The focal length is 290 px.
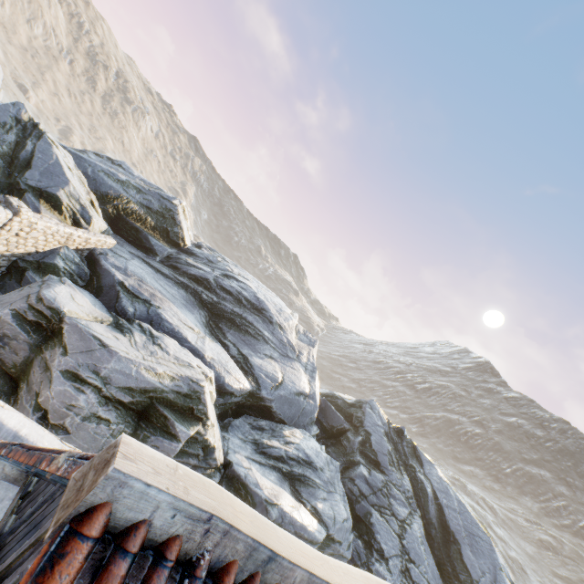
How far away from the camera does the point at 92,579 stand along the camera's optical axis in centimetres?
109

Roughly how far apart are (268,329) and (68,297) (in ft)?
37.5

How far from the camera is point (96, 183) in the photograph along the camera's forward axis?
1574cm

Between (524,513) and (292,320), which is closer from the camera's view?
(292,320)

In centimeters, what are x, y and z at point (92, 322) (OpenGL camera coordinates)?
(-605, -93, -887)

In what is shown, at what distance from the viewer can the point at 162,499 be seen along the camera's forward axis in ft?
4.11

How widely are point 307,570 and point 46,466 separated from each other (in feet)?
5.38

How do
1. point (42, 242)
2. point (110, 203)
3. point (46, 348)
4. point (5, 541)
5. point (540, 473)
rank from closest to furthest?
point (5, 541), point (46, 348), point (42, 242), point (110, 203), point (540, 473)

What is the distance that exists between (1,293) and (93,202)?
6.17 meters

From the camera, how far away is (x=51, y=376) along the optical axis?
6.95m

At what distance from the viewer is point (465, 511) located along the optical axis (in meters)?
17.9

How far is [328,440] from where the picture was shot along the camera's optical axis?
20.0 m

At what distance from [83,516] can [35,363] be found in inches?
347

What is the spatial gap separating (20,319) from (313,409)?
14026 mm

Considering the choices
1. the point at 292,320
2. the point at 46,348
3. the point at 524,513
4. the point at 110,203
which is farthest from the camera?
the point at 524,513

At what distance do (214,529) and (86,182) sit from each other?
1807cm

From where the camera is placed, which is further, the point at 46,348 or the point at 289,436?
the point at 289,436

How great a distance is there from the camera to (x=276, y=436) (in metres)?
14.2

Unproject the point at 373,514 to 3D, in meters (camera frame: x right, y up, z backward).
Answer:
(4.09, -11.12, -14.62)

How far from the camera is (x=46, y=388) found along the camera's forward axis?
6.74 meters

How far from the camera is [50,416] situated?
21.4ft

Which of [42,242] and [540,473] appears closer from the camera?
[42,242]

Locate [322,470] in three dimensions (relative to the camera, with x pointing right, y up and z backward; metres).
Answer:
(1.46, -8.52, -13.95)
